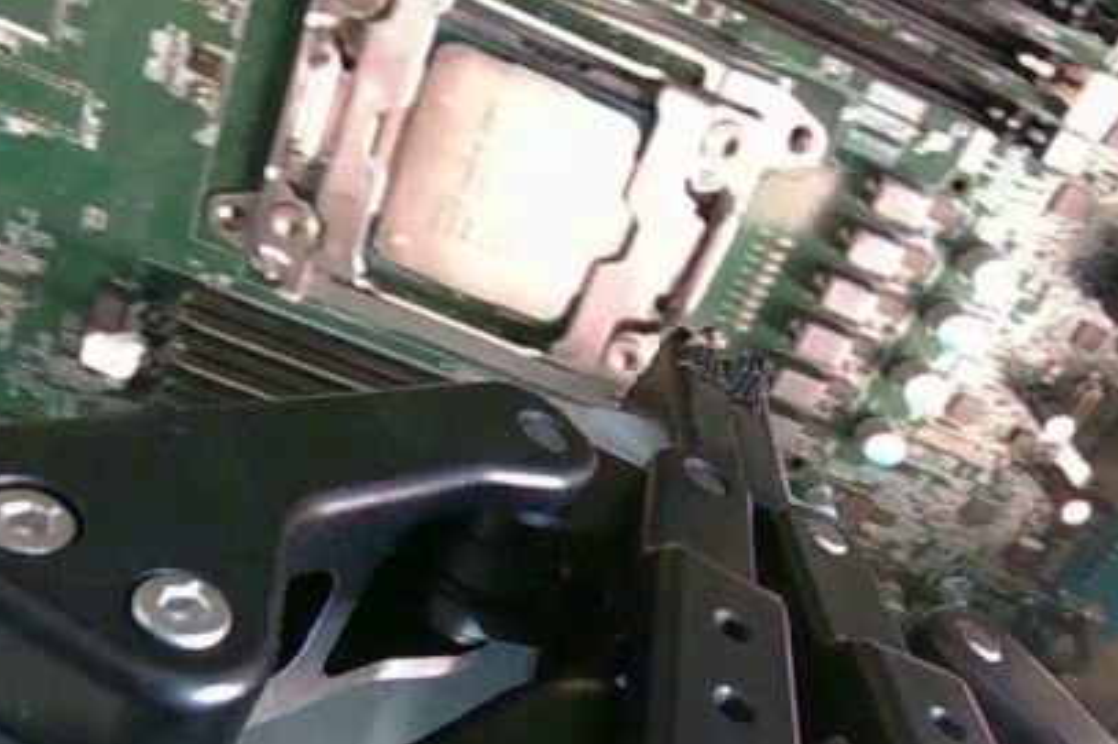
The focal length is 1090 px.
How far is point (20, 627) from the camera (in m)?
0.067
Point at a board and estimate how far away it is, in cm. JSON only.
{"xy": [12, 42], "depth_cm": 19.6}
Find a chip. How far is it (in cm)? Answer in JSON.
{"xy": [515, 179], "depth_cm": 19.8}
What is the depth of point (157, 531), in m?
0.078
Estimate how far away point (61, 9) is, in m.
0.193
